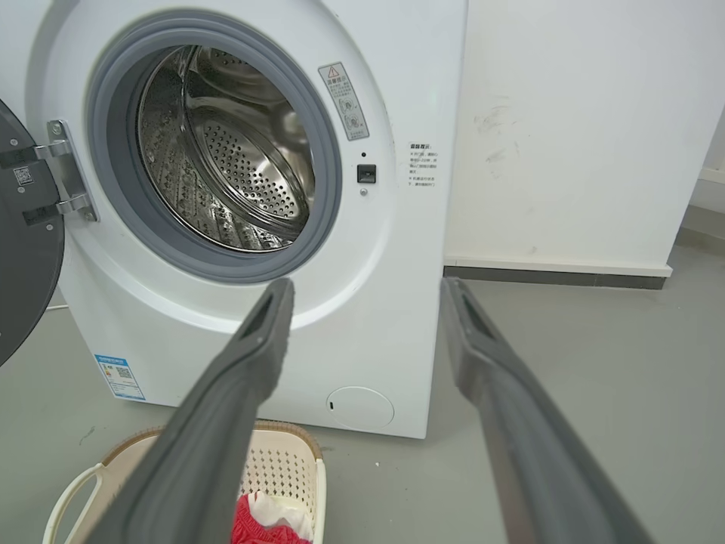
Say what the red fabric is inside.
The red fabric is in a cream perforated basket.
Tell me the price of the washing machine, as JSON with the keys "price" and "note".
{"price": null, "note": "The photo doesn't show what the washing machine cost."}
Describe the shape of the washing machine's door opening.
The door opening is round.
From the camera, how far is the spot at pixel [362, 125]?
Approx. 41.3 cm
